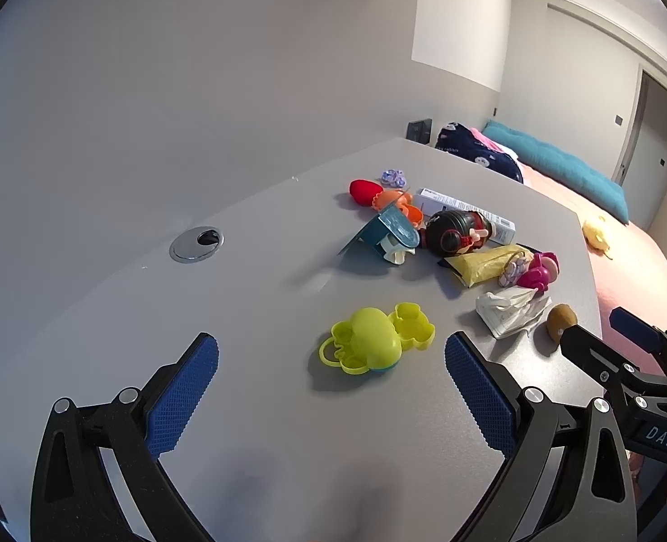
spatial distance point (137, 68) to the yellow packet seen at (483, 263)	0.397 meters
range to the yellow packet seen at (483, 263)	0.262 meters
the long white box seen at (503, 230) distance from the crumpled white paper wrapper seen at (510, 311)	0.145 meters
